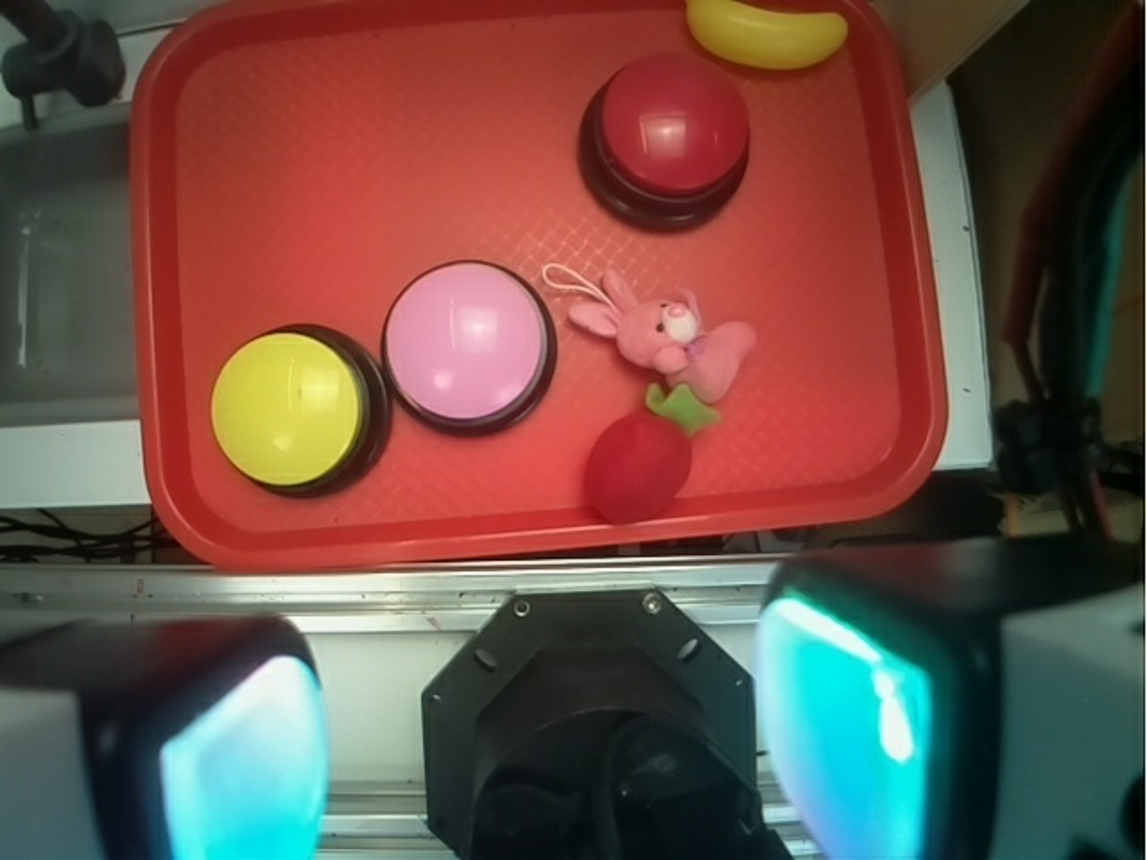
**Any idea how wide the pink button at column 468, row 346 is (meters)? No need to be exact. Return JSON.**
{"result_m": 0.08}

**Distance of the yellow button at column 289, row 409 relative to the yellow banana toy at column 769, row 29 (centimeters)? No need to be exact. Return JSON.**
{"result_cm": 31}

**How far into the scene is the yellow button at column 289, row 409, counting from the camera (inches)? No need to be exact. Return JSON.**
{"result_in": 11}

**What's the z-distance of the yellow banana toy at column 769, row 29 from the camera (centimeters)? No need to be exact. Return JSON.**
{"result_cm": 29}

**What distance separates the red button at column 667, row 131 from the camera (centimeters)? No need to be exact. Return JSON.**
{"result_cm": 27}

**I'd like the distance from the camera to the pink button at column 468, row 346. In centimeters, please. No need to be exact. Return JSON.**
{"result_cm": 27}

